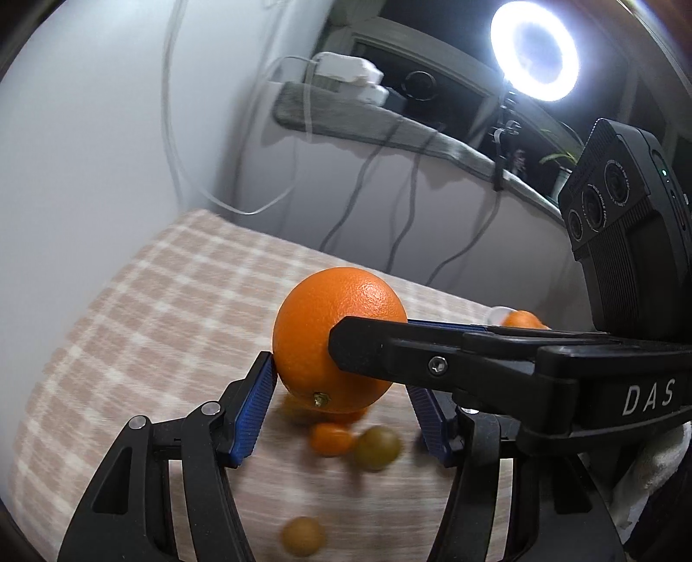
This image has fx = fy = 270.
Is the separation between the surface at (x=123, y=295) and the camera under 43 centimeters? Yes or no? Yes.
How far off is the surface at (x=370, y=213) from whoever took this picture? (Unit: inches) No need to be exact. ~19 inches.
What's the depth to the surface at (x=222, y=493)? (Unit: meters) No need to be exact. ~0.04 meters.
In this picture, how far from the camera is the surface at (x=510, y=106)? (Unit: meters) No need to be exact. ~0.40 meters.
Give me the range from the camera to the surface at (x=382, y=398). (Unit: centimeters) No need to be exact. ~20 centimeters.
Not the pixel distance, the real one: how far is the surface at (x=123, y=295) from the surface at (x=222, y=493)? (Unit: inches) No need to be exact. ~9 inches.
